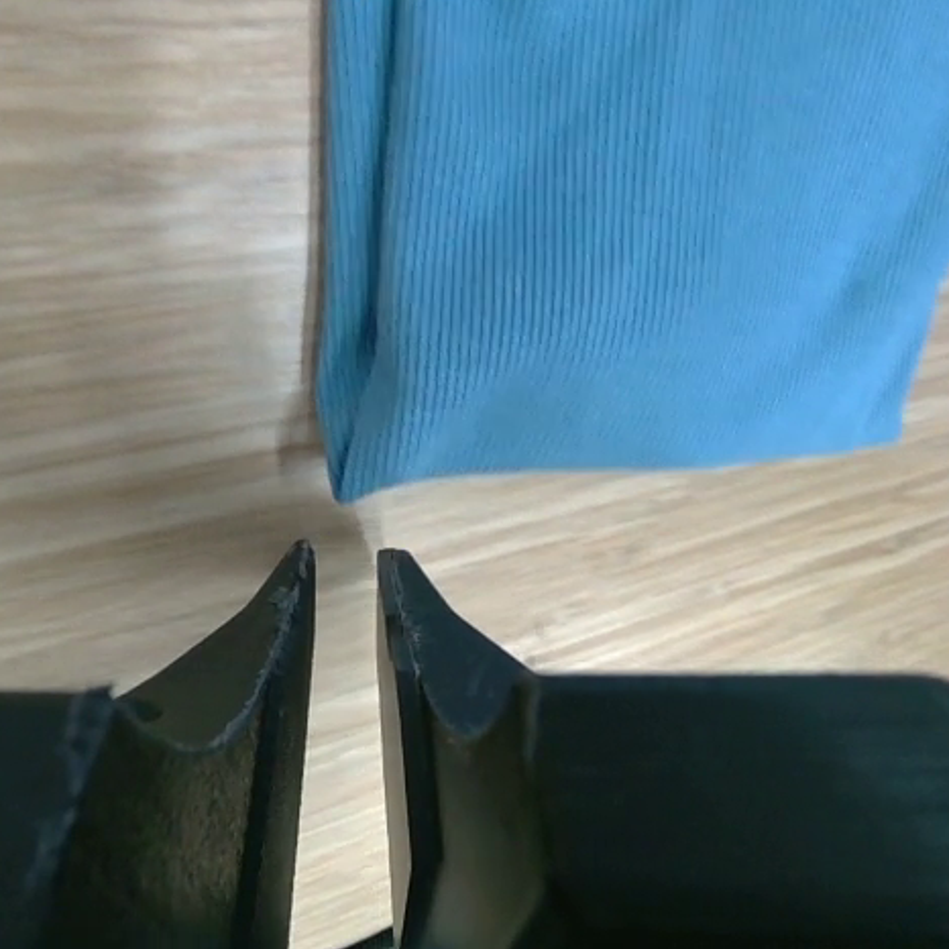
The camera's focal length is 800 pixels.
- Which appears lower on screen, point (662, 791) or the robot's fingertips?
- Point (662, 791) is lower in the photo.
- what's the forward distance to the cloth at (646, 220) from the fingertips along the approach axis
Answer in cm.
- Roughly 3.7 cm ahead of the tips.
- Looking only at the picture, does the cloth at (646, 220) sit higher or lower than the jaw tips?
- The cloth at (646, 220) is higher in the picture.
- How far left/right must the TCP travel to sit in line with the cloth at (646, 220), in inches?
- About 2.0 in to the right, I think.
